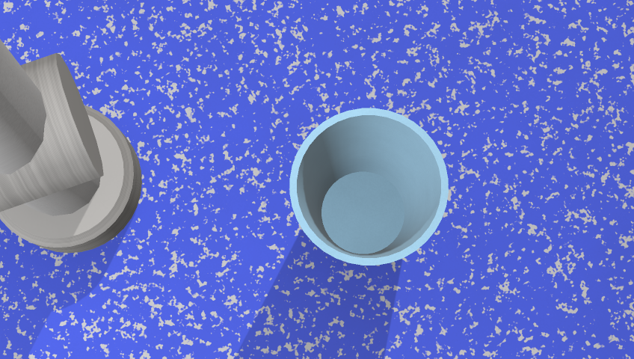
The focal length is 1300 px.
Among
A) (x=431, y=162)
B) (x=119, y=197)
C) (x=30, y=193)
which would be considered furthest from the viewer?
(x=119, y=197)

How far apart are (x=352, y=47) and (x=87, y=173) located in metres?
0.19

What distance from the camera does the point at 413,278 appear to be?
0.63 m

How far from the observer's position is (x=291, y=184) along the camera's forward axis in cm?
53.7

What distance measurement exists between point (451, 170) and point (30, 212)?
202mm

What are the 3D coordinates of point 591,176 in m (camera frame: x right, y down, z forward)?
(0.134, -0.002, 0.632)

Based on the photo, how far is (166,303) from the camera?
625mm

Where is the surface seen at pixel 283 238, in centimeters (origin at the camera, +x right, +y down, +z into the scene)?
(-1.6, 2.9, 62.9)

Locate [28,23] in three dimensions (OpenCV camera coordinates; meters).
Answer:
(-0.144, -0.078, 0.646)

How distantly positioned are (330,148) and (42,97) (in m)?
0.14

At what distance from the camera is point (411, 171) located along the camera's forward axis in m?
0.58

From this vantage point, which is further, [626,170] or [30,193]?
[626,170]

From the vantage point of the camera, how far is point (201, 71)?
2.105 ft

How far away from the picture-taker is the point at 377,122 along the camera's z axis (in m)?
0.55

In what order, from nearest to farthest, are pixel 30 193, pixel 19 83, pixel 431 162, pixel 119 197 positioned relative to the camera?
pixel 19 83, pixel 30 193, pixel 431 162, pixel 119 197

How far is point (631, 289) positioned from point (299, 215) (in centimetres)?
18.6

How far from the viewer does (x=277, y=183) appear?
0.63m

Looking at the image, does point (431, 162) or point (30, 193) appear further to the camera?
point (431, 162)

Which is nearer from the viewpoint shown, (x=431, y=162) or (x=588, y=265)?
(x=431, y=162)

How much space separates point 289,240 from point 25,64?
0.580ft

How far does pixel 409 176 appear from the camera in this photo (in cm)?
59.3

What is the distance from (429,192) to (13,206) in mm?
177

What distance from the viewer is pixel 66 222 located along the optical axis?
0.60 m
